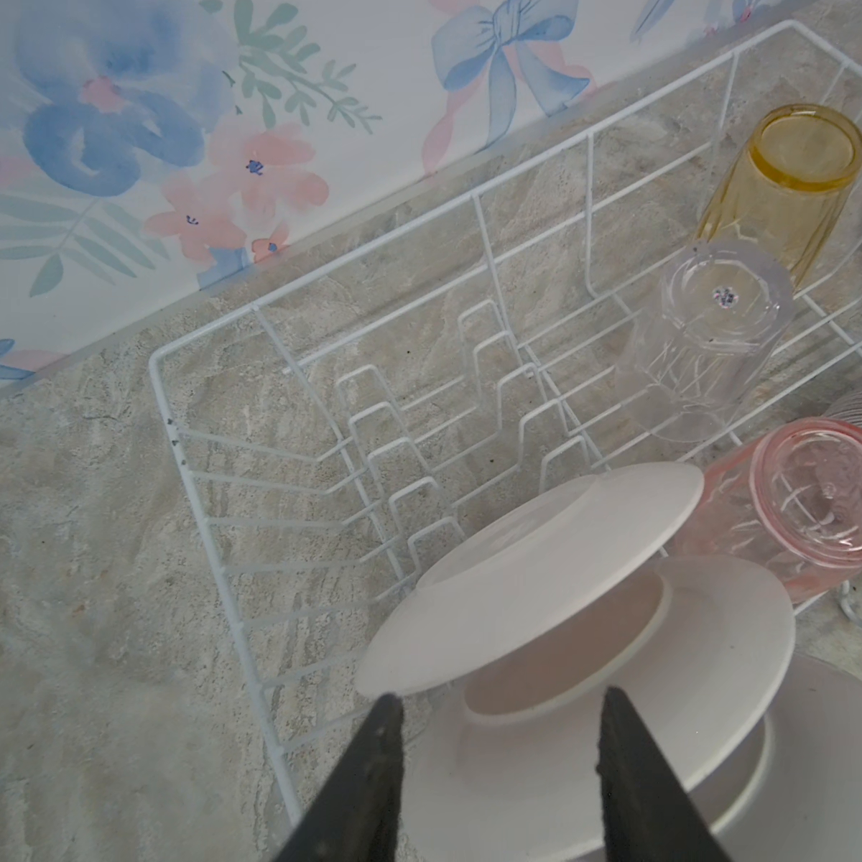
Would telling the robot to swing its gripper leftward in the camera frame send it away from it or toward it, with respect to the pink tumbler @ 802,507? away from it
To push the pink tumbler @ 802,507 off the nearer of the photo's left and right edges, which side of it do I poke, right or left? left
